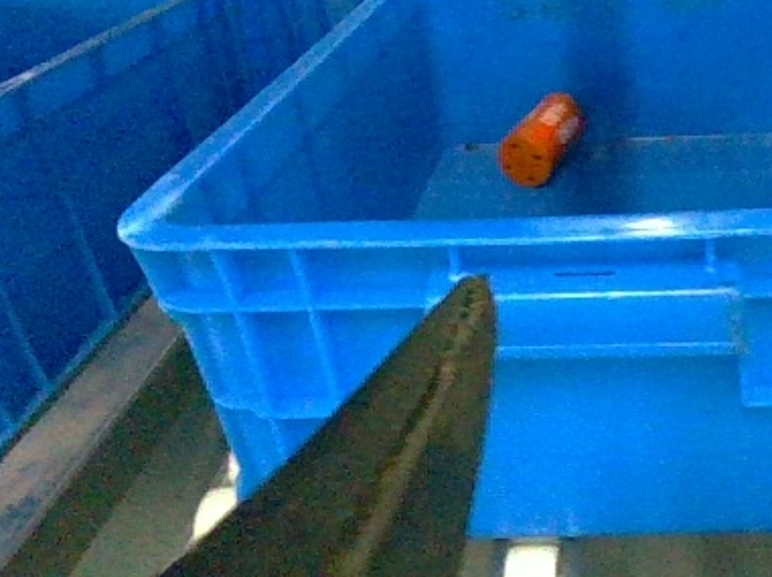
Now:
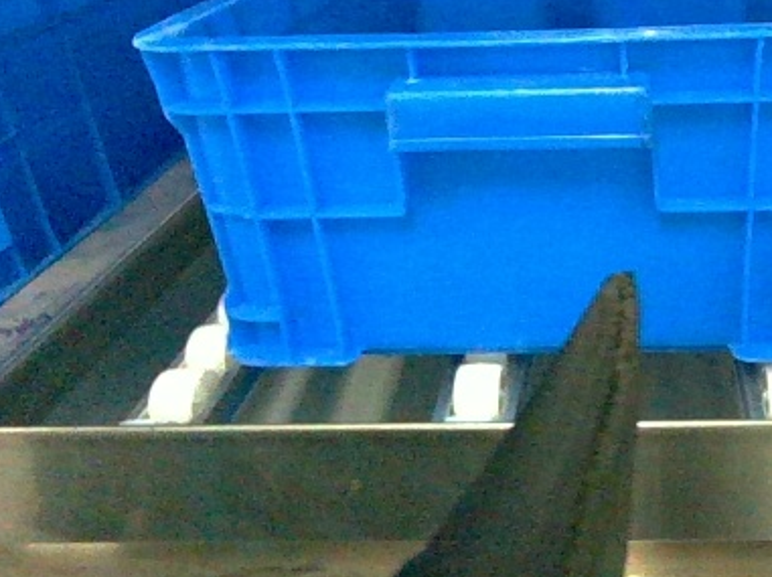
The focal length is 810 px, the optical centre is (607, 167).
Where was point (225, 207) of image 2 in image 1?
[236, 403]
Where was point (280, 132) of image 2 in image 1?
[297, 327]
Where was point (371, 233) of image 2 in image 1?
hidden
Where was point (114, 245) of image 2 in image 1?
[109, 391]
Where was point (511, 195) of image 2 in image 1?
[570, 390]
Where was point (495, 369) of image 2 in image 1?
[549, 556]
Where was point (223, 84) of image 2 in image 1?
[229, 281]
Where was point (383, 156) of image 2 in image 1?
hidden
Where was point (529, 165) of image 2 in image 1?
[593, 360]
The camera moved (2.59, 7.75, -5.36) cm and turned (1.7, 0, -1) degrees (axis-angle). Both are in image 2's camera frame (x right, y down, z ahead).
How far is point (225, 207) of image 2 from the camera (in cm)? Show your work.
In image 1: (236, 403)
Lens distortion: small
Corrected for the turn = (236, 403) rotated by (-1.7, 0, 1) degrees = (228, 423)
Disparity in y = 423 - 207 = 216 px
Pixels from centre = 423 - 167 = 256 px
Depth = (focal length * move down - pixels from centre * move ahead) / disparity = (810 * 7.75 - 256 * (-5.36)) / 216 = (6277.5 - (-1372.16)) / 216 = 7649.66 / 216 = 35.4 cm
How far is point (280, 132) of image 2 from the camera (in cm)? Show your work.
In image 1: (297, 327)
Lens distortion: small
Corrected for the turn = (297, 327) rotated by (-1.7, 0, 1) degrees = (292, 347)
Disparity in y = 347 - 132 = 215 px
Pixels from centre = 347 - 167 = 180 px
Depth = (focal length * move down - pixels from centre * move ahead) / disparity = (810 * 7.75 - 180 * (-5.36)) / 215 = (6277.5 - (-964.8)) / 215 = 7242.3 / 215 = 33.7 cm
